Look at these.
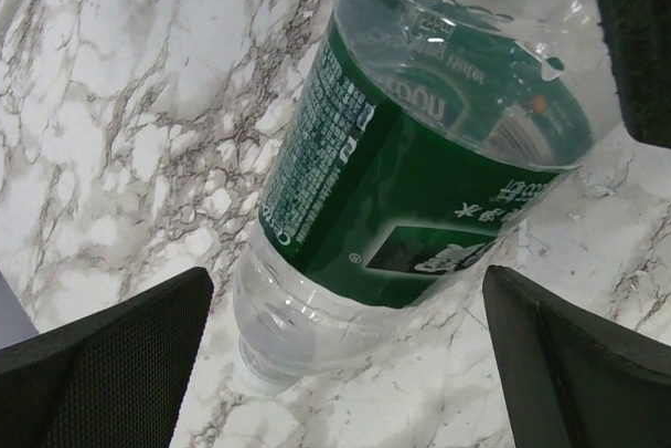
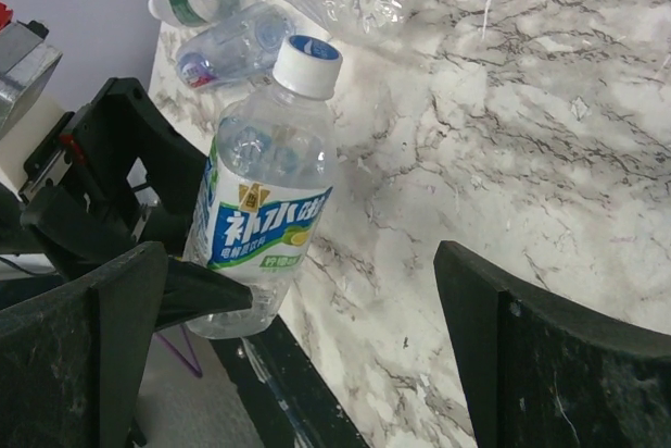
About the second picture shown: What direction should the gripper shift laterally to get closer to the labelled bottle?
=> left
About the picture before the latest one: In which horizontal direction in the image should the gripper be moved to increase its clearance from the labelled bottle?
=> left
